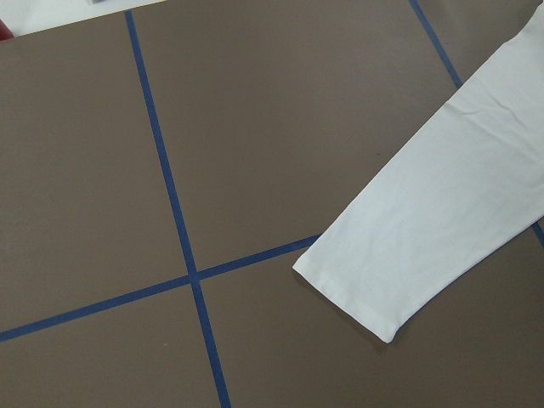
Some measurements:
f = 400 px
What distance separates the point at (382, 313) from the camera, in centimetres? It's 43.3cm away.
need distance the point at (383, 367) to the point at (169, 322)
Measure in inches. roughly 9.2in
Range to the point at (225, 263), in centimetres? Approximately 45.1cm.
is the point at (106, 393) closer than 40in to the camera yes
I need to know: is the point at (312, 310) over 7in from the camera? yes
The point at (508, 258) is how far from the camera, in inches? Roughly 17.9in.
